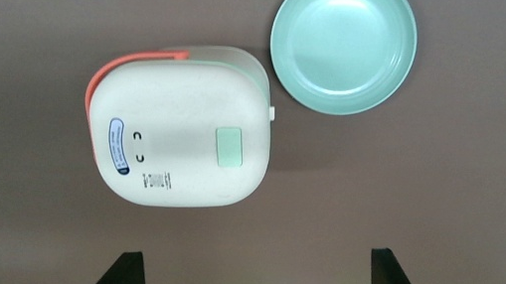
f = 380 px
I need to move sideways to line up with the button at (230, 147), and the move is 4.9 cm to the left.
I need to move sideways to line up with the cooker at (179, 125), and the move is 10.0 cm to the left.
Only counting the approach direction, the cooker at (179, 125) is forward of the fingertip plane by 23.9 cm.
